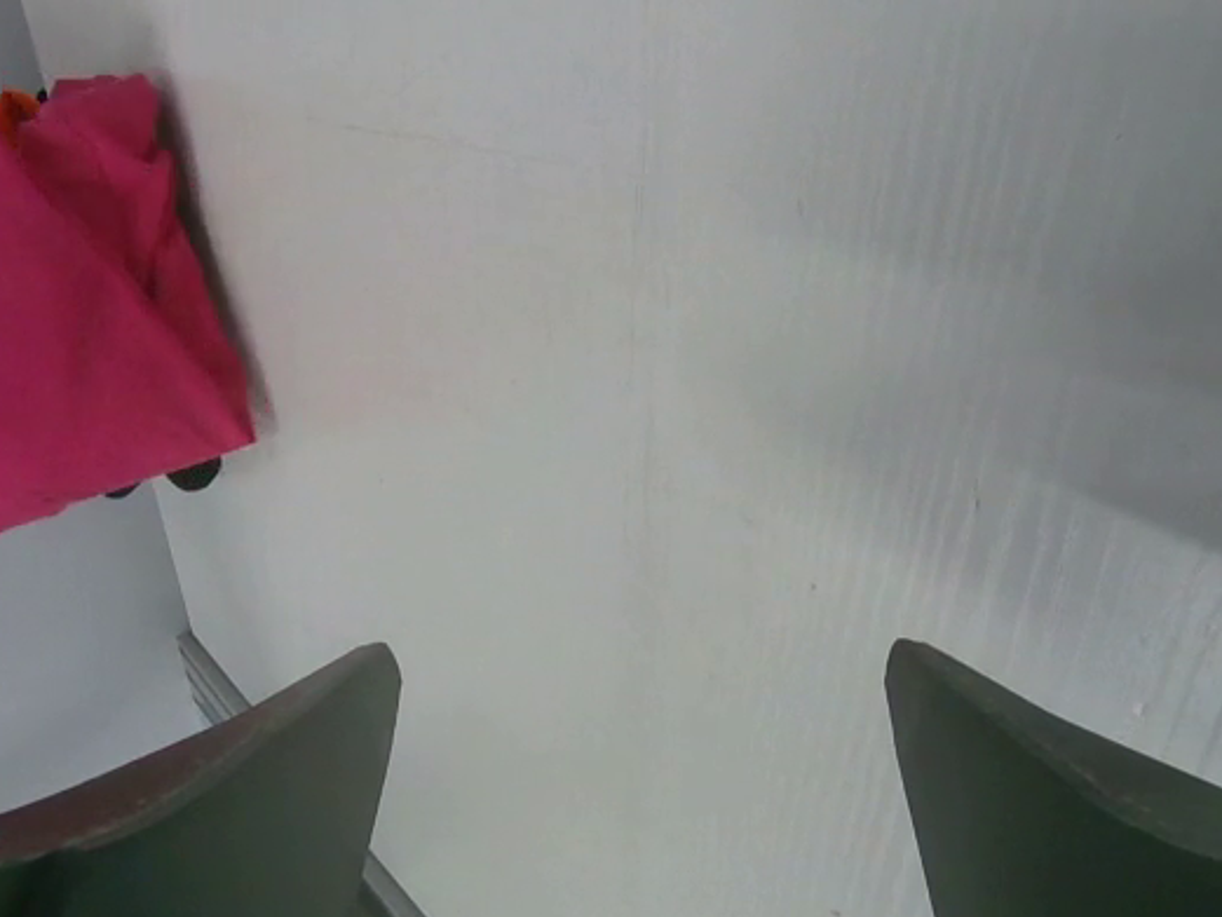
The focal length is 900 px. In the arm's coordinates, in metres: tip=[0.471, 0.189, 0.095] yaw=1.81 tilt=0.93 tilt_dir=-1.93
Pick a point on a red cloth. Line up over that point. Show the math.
Red cloth: at (64, 362)
Going straight down, the gripper lands at: (923, 537)
Error right in the image: about -0.445 m
Error up in the image: about -0.015 m, ignoring height (the point only appears above the landing spot because of the viewpoint)
Image right, in the arm's axes = (cos(yaw), sin(yaw)) = (cos(1.81), sin(1.81)) = (-0.237, 0.972)
Image up, in the arm's axes = (-sin(yaw), cos(yaw)) = (-0.972, -0.237)
Move = error right * image right + error up * image up = -0.445 * (-0.237, 0.972) + (-0.015) * (-0.972, -0.237) = (0.120, -0.429) m
Target = tip + move = (0.471, 0.189) + (0.120, -0.429) = (0.591, -0.240) m
Distance to move = sqrt(0.120^2 + (-0.429)^2) = 0.445 m
Already lined up (within 0.02 m)? 0.445 >= 0.02, so no
